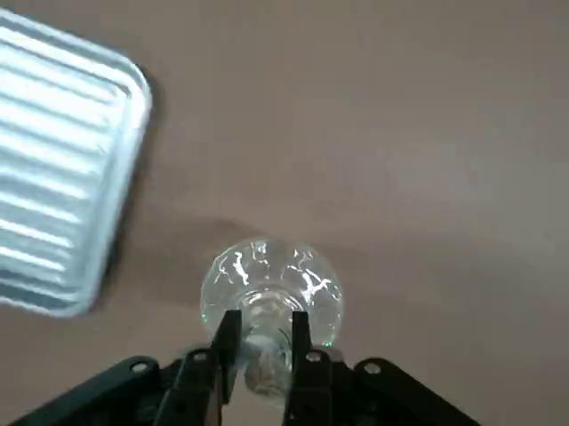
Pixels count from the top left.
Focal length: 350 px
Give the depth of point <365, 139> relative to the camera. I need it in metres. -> Close to 0.270 m.
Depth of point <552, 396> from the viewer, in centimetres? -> It's about 32.0 cm away.
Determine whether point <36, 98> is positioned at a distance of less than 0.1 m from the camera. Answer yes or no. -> no
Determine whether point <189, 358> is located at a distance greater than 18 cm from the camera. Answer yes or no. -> no
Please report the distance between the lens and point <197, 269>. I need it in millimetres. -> Looks like 275 mm.
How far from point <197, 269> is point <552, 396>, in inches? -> Roughly 13.6 in.
